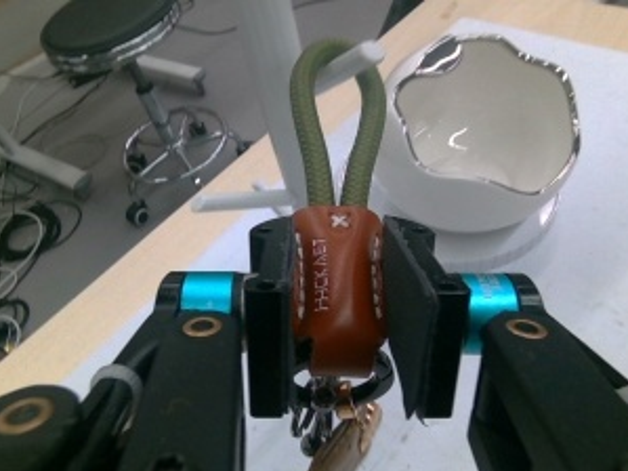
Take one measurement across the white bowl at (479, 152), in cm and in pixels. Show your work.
Real size ≈ 13.4 cm
Edge pixels: (468, 233), (492, 37)
Apparent size = sqrt((492 - 468)^2 + (233 - 37)^2) = 197 px
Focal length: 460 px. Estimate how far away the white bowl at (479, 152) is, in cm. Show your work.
Distance from the camera = focal length * real size / apparent size = 460 * 13.4 / 197 = 31.3 cm
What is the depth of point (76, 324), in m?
0.366
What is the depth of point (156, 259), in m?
0.389
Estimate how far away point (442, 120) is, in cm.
30.9
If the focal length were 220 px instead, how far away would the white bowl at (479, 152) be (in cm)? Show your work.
Distance from the camera = focal length * real size / apparent size = 220 * 13.4 / 197 = 15.0 cm
